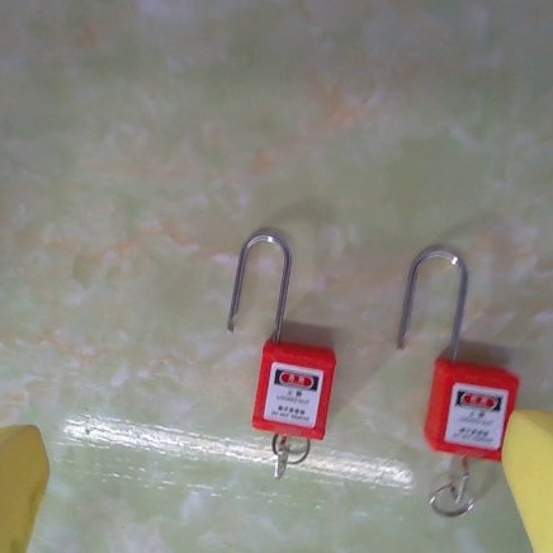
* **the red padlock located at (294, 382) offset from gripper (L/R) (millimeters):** 14 to the right
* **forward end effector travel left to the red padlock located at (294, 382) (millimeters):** 136
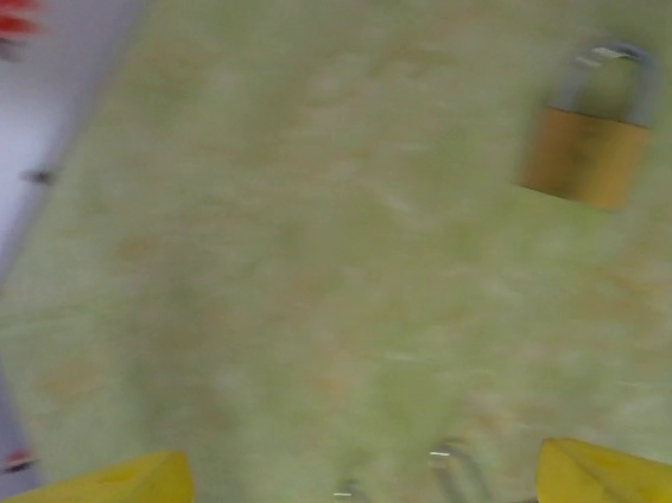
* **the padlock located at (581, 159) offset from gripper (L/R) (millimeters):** 104 to the right
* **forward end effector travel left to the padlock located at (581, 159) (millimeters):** 150
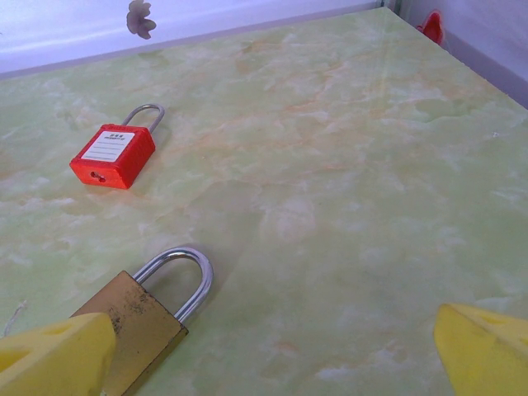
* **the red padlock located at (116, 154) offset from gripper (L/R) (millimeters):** 104 to the left
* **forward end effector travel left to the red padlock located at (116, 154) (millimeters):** 141
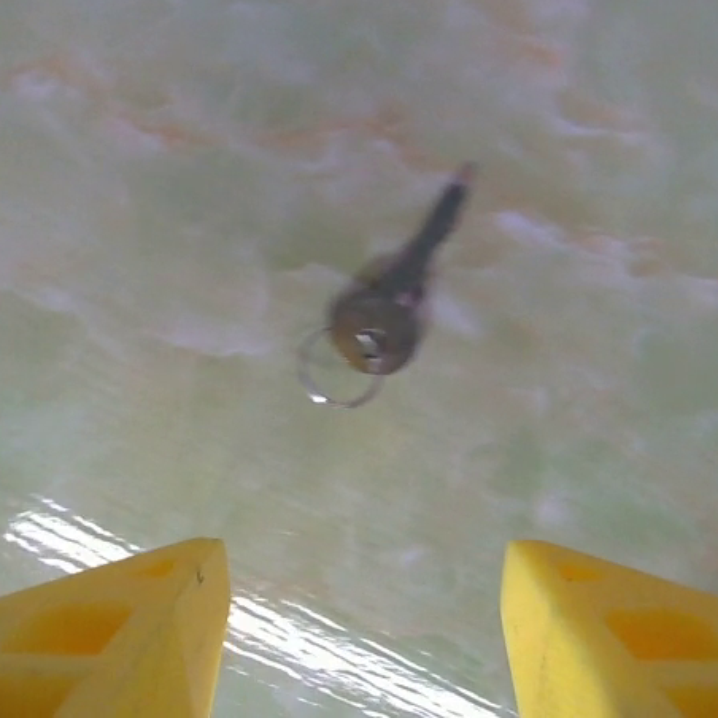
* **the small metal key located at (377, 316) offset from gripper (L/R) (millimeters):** 2 to the right
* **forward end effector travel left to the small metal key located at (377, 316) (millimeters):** 49
